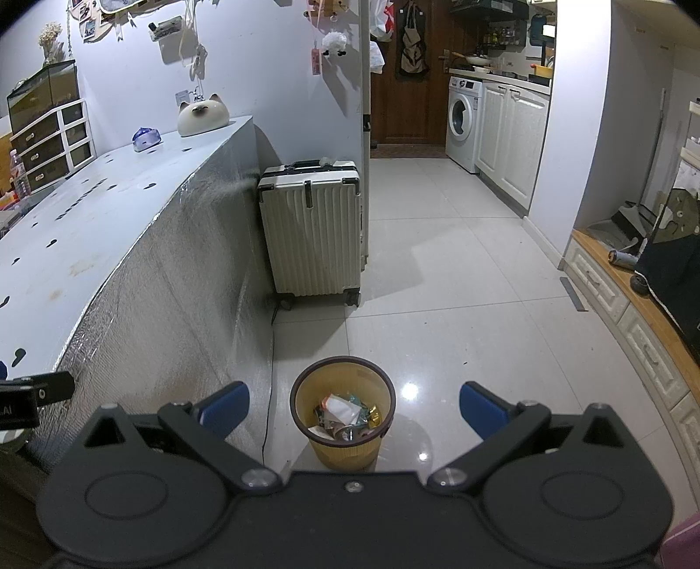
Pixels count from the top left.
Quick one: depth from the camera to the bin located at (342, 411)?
80.1 centimetres
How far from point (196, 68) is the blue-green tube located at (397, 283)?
can't see any blue-green tube
